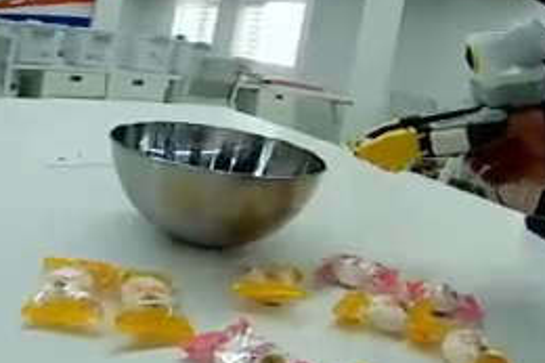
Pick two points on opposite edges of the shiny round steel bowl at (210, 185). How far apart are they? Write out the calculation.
Real size ≈ 15.3 cm
Edges: (118, 172), (305, 201)
Apparent size = √((305 − 118)² + (201 − 172)²) = 189 px
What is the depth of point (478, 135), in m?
0.340
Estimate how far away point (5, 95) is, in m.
2.039
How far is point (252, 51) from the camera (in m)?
6.028
